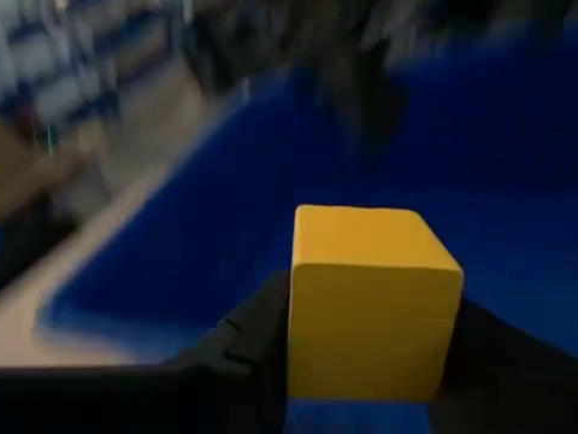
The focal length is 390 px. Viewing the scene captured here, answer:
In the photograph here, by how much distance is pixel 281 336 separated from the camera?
0.246ft

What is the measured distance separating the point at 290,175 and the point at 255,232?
0.12 meters

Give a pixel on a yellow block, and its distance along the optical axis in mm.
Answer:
[373, 303], 70 mm

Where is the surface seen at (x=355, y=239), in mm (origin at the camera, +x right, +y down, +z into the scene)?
(14, 5, 79)

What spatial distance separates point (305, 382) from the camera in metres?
0.08

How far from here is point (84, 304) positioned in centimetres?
40.2

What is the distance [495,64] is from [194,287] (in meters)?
0.45

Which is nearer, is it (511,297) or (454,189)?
(511,297)

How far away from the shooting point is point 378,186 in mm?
598

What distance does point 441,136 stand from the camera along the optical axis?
0.50 meters

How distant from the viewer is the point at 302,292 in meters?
0.07

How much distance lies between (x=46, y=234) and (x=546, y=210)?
1.87m

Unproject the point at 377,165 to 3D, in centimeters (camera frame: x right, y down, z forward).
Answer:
(13.2, -7.6, 57.3)

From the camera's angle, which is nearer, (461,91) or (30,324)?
(461,91)

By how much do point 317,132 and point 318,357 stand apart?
0.54m

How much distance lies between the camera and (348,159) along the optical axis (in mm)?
592

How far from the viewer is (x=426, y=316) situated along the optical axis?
69 mm

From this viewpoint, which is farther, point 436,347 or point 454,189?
point 454,189
